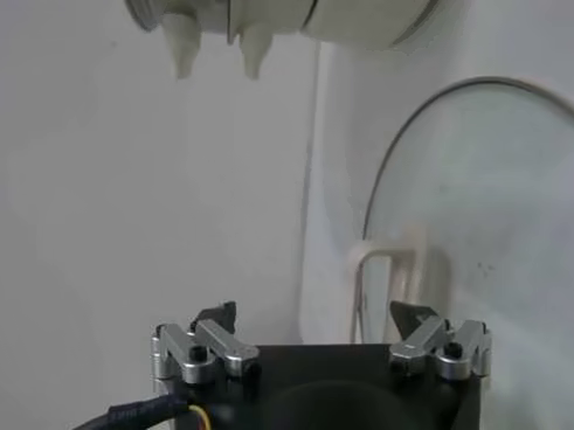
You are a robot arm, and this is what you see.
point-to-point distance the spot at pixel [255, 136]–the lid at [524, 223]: 50.6 cm
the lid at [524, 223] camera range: 19.4 cm
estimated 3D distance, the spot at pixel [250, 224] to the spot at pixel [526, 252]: 52.3 cm
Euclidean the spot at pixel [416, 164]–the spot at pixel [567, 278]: 15.0 cm
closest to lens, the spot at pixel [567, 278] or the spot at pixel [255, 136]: the spot at pixel [567, 278]
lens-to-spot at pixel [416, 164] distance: 30.0 cm
